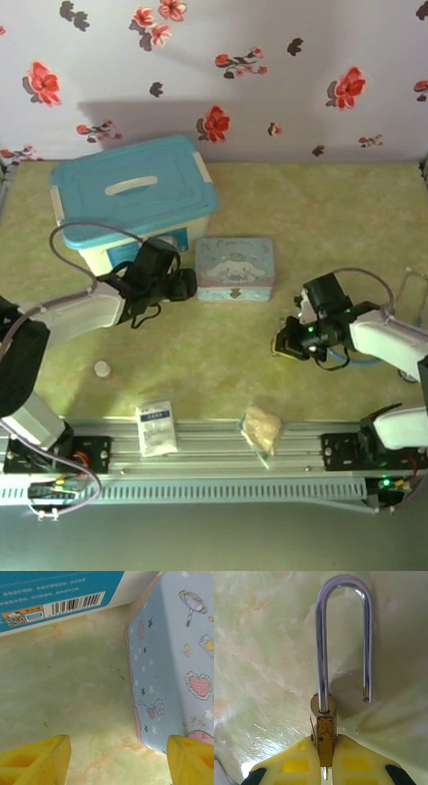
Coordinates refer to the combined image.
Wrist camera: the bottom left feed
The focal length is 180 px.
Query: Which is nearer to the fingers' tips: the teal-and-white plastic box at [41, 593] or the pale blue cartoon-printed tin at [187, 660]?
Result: pale blue cartoon-printed tin
